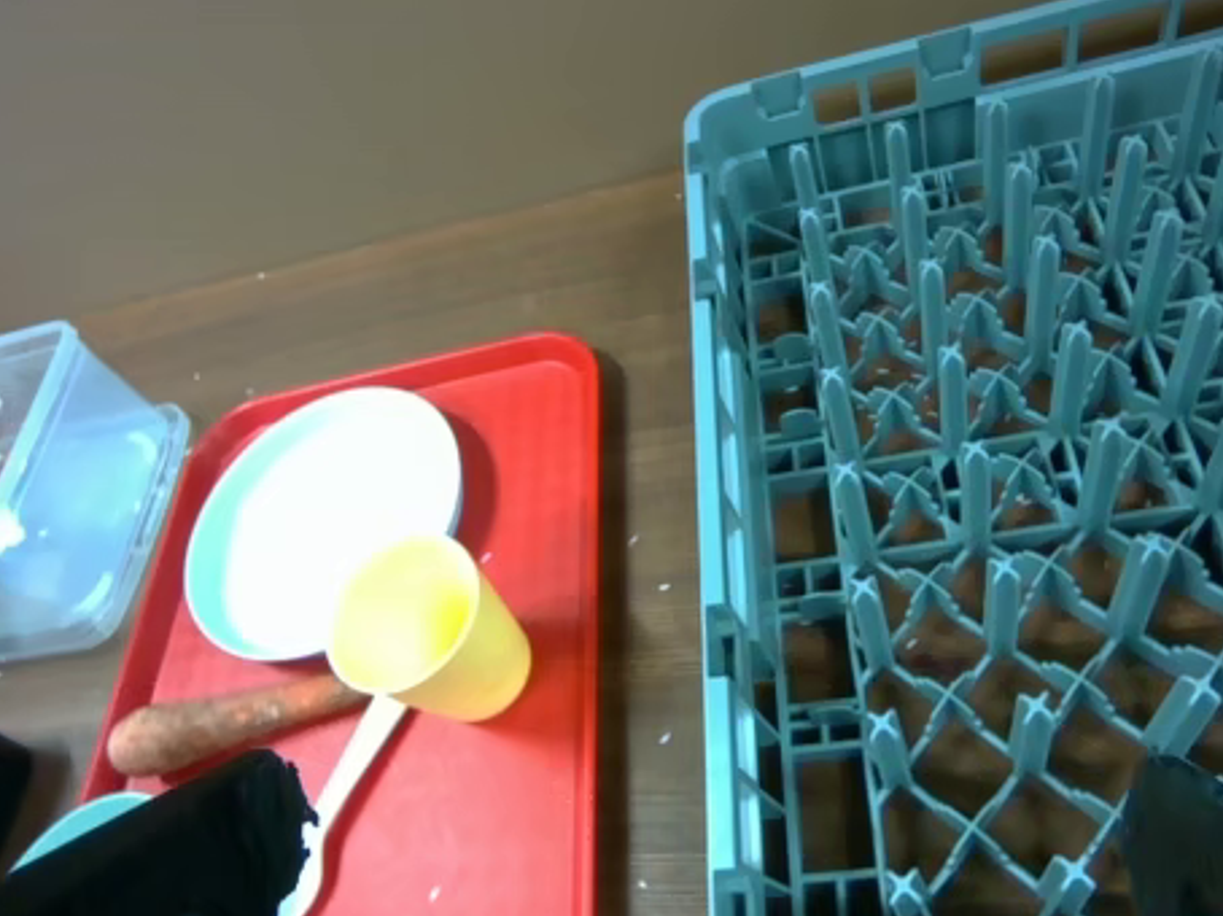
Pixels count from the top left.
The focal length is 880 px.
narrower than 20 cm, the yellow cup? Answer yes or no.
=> yes
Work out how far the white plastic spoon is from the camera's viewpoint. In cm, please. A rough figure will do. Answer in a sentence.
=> From the viewpoint of this photo, the white plastic spoon is 44 cm away.
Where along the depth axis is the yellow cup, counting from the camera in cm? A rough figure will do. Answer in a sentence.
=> Along the camera's viewing axis, the yellow cup is 42 cm out.
